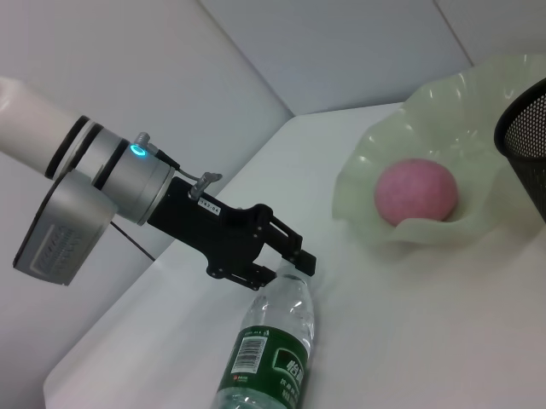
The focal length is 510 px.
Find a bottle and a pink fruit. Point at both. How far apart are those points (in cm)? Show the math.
Bottle: pixel (266, 368), depth ≈ 37.2 cm
Pink fruit: pixel (415, 187), depth ≈ 41.1 cm
Gap across the image ≈ 17.6 cm
Depth gap = 41.1 - 37.2 = 3.9 cm
Total distance = sqrt(gap across the image^2 + depth gap^2) = sqrt(17.6^2 + 3.9^2) = 18.0 cm
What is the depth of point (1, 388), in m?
0.784
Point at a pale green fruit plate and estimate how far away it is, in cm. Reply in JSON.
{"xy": [444, 125], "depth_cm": 50.2}
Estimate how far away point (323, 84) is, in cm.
77.6
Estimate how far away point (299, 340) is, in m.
0.403
